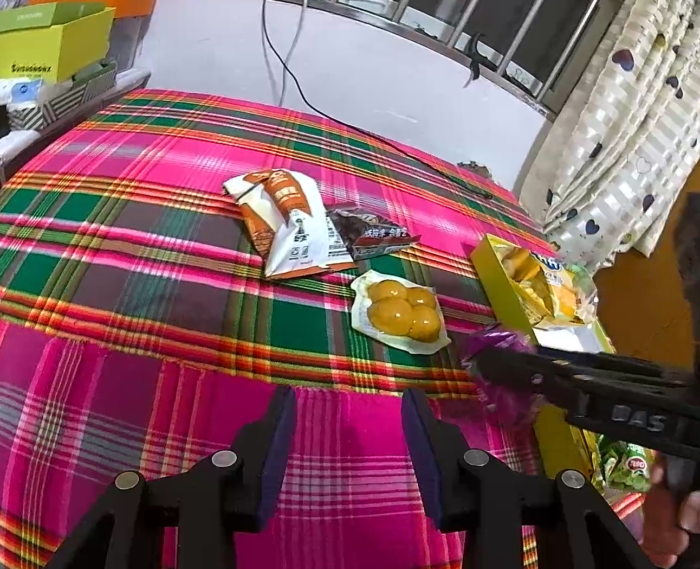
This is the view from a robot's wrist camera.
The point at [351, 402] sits 7.1 inches from the camera.
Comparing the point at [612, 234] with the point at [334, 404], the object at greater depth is the point at [612, 234].
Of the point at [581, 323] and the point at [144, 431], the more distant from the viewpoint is the point at [581, 323].
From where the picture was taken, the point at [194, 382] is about 6.1 inches away.
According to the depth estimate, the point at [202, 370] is 6.3 inches from the camera.
